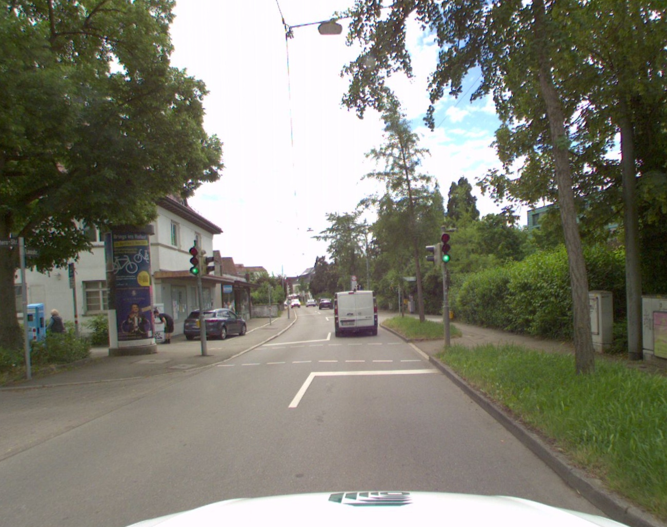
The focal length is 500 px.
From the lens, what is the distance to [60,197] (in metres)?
12.8

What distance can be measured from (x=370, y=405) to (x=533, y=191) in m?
5.57

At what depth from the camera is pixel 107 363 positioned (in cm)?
1346

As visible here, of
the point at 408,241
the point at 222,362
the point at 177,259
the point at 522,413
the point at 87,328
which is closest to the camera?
the point at 522,413

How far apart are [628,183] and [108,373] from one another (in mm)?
12244

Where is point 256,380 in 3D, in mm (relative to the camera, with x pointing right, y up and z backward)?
(-1544, -2356, -10081)

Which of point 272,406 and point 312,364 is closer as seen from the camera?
point 272,406

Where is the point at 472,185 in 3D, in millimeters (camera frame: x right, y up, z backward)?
(3045, 1633, -10731)

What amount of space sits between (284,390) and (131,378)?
442cm

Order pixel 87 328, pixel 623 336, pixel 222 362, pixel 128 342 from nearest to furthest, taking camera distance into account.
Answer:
pixel 623 336 → pixel 222 362 → pixel 128 342 → pixel 87 328

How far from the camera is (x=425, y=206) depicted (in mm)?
20777

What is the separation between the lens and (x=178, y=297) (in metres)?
25.9

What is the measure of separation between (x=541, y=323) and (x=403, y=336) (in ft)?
17.2

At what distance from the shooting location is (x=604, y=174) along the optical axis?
36.3ft

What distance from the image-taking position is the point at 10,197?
50.5ft

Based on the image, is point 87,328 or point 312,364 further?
point 87,328

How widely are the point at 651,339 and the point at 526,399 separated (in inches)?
216

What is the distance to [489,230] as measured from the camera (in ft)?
147

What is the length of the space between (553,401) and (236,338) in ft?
65.6

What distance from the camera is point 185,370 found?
12363 millimetres

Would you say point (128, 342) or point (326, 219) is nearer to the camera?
point (128, 342)

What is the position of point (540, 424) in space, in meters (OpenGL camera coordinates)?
(2.22, -1.70, -5.06)

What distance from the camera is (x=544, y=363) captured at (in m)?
7.31
